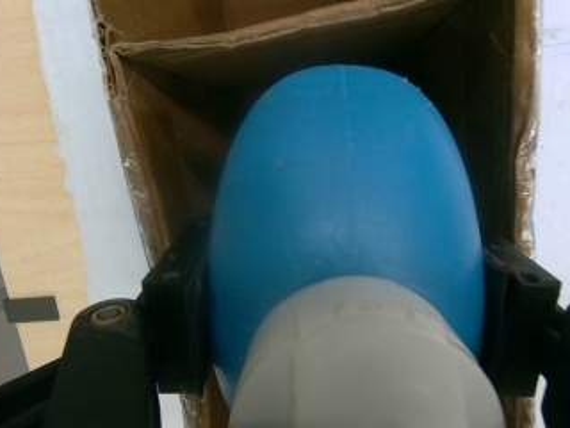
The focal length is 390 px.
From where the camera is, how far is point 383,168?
0.073m

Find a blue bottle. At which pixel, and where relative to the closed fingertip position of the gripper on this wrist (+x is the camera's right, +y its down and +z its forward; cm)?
(344, 195), offset (-0.1, -1.1, -4.3)

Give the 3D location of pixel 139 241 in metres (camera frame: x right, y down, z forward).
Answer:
(-0.106, 0.020, 0.285)

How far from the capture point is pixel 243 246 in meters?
0.075

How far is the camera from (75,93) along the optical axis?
0.265 meters

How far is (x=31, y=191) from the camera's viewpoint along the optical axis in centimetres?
30.1

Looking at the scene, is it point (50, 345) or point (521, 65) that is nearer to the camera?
point (521, 65)

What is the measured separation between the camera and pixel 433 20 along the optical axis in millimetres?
109

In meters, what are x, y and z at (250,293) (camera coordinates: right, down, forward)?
(-0.006, 0.015, 0.073)

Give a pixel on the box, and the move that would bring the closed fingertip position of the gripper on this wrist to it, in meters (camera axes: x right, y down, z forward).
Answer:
(138, 134), offset (-0.050, -0.028, -0.013)

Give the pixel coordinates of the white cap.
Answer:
(362, 355)

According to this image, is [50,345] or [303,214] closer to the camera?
[303,214]

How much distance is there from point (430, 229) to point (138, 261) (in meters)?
0.257

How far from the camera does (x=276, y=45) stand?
84mm

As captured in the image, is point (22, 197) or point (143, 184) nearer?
point (143, 184)

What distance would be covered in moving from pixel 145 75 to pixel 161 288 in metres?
0.065

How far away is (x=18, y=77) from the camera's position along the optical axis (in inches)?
11.15

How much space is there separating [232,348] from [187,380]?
0.034 ft

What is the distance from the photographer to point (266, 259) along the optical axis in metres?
0.072

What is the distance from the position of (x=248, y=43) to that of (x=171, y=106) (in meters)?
0.042
